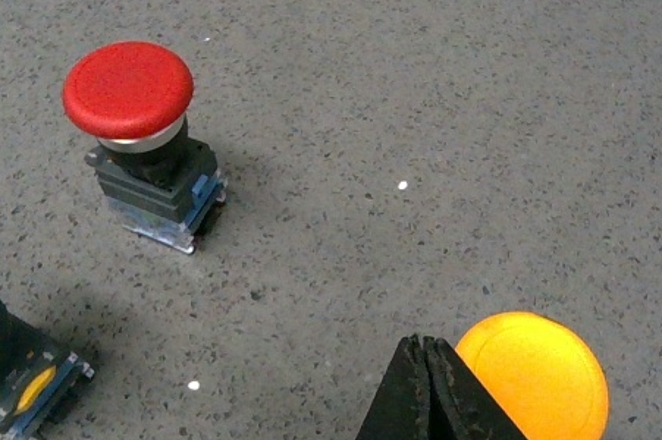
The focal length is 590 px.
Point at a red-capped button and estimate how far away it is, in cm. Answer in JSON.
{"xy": [129, 88], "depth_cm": 17.8}
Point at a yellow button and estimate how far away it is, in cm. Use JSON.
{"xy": [532, 363], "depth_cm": 14.3}
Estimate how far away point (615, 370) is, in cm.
22.6
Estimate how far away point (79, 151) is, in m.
0.26
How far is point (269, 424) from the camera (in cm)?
20.6
